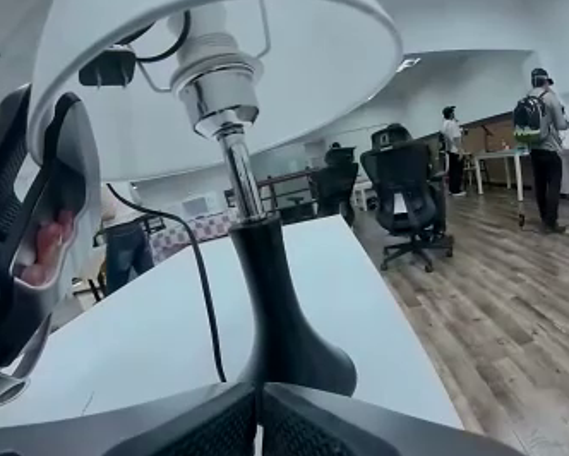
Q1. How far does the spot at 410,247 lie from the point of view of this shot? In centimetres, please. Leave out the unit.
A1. 211.0

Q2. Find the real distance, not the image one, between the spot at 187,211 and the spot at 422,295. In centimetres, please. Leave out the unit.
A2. 228.6

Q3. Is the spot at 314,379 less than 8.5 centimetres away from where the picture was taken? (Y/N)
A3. N

